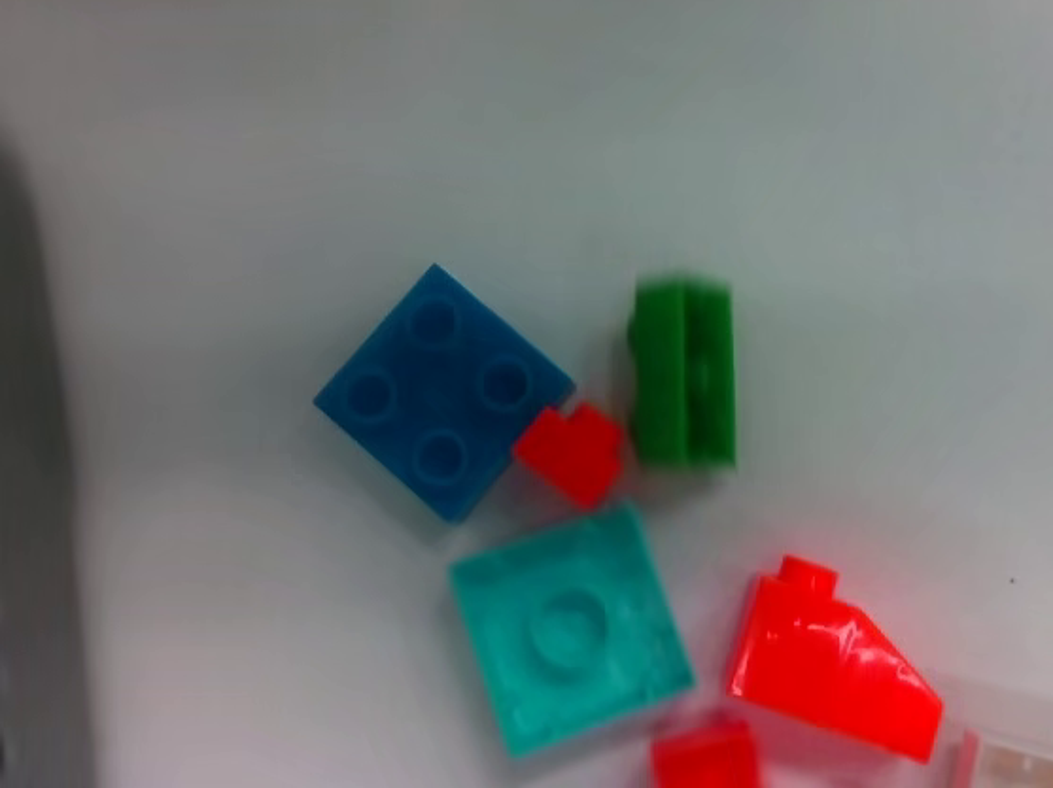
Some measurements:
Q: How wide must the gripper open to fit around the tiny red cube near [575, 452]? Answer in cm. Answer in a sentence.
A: The tiny red cube near [575, 452] is approximately 1.6 centimetres in width.
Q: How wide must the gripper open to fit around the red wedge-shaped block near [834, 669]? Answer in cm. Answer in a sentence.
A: The red wedge-shaped block near [834, 669] is approximately 1.9 centimetres in width.
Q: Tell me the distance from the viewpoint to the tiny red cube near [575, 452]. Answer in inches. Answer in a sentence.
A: The camera is separated from the tiny red cube near [575, 452] by 7.2 inches.
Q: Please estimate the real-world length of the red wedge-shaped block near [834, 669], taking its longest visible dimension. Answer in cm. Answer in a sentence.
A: Measured along its longest side, the red wedge-shaped block near [834, 669] is about 3.0 centimetres.
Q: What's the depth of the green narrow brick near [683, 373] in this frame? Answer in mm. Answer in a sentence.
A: The range from the camera to the green narrow brick near [683, 373] is 182 millimetres.
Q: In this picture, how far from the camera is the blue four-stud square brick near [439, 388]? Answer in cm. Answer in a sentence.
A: The blue four-stud square brick near [439, 388] lies at roughly 18.7 centimetres from the camera.
